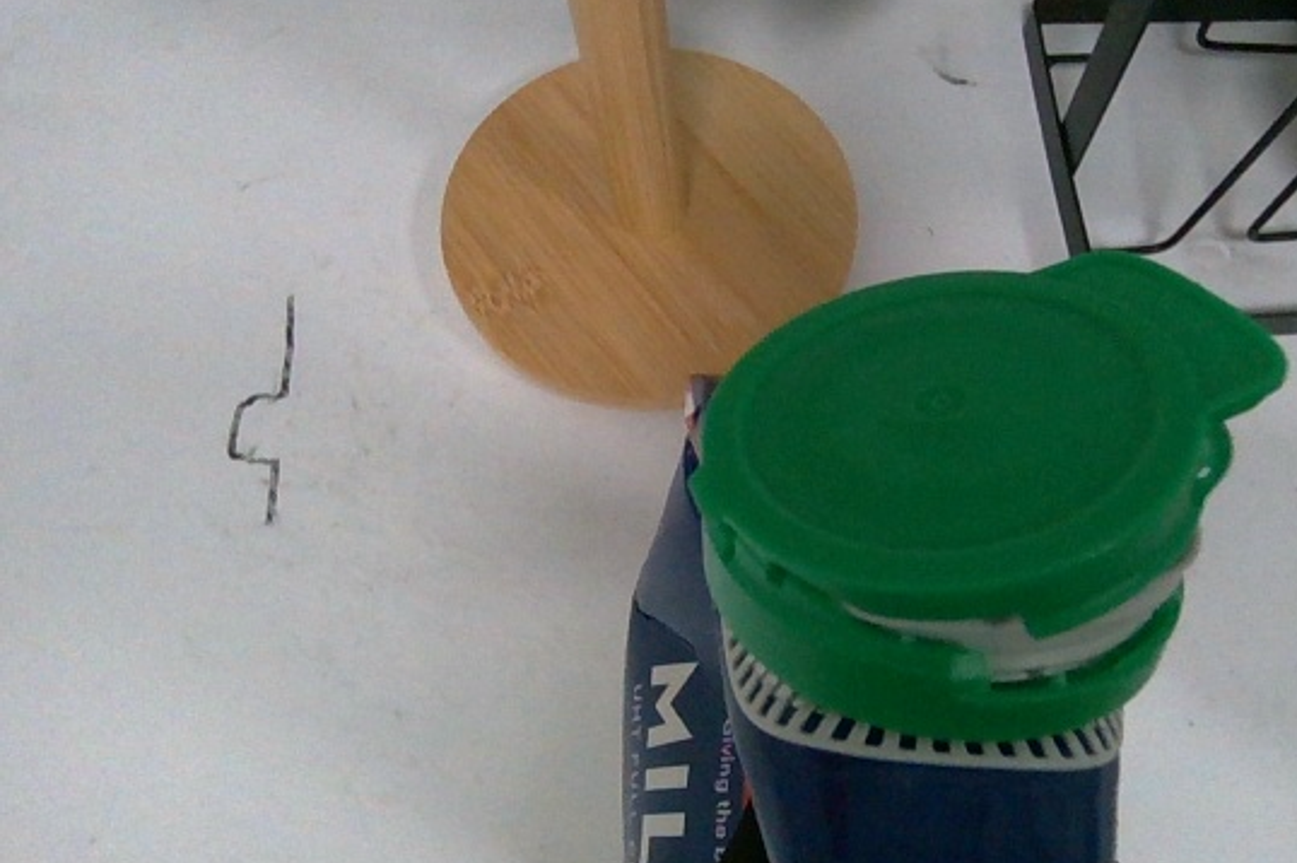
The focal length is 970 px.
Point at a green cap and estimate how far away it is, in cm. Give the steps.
Location: (989, 451)
Opposite edges: (731, 373), (1178, 568)
Apparent size = sqrt((1178 - 731)**2 + (568 - 373)**2) = 488 px
Actual size ~ 3.1 cm
Depth = focal length * actual size / apparent size = 970 * 3.1 / 488 = 6.2 cm
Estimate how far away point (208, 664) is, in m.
0.252
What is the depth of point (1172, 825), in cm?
24.2
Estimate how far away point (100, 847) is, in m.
0.235
